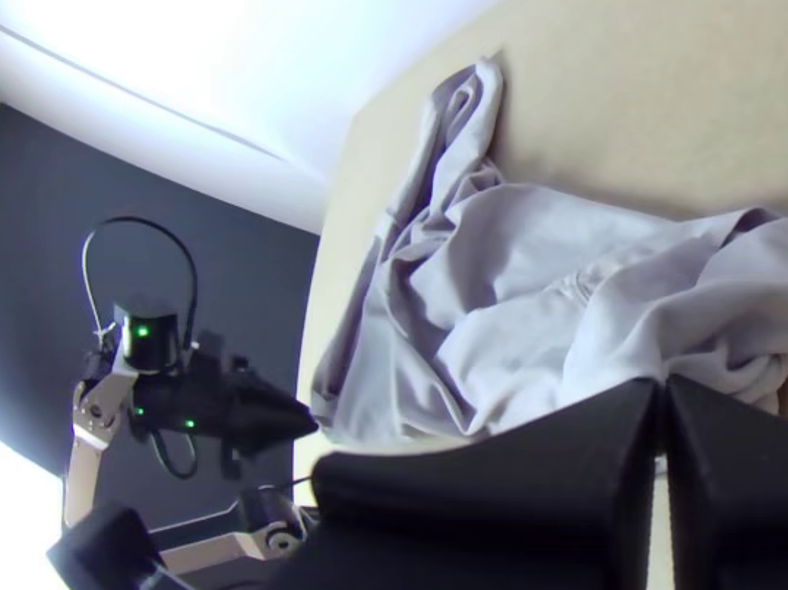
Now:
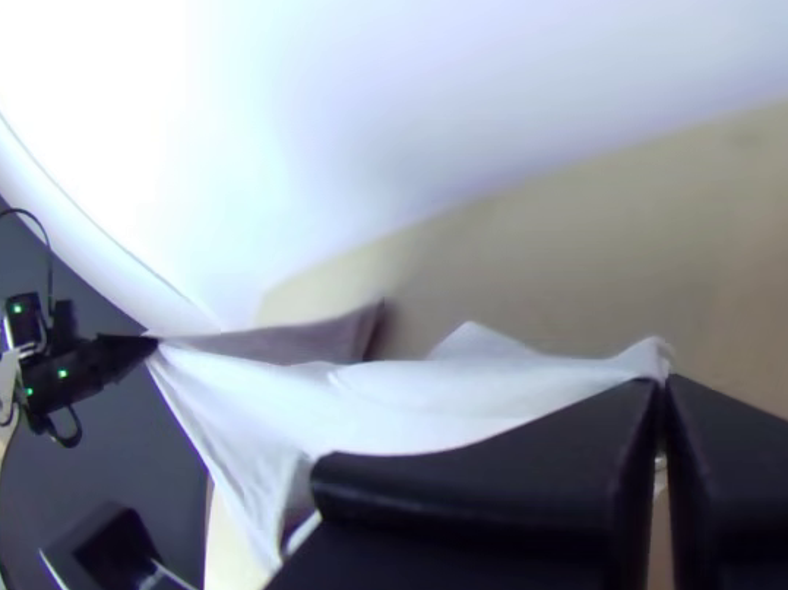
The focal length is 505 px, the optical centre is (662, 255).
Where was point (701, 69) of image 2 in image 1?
out of view
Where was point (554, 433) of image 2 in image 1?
on the gripper
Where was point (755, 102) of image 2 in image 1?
out of view
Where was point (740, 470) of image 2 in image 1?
on the gripper
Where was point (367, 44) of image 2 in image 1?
out of view
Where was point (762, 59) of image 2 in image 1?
out of view
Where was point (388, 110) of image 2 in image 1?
out of view
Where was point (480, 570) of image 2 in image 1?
on the gripper
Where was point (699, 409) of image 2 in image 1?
on the gripper
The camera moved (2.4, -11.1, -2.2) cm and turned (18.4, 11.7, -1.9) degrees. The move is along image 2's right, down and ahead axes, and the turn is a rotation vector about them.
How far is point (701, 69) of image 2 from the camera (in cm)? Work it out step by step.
In image 1: out of view, so can't triangulate
Depth ≈ 45.5 cm
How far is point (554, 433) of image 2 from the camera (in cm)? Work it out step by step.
In image 1: it moves with the camera, so can't triangulate
Depth ≈ 6.5 cm
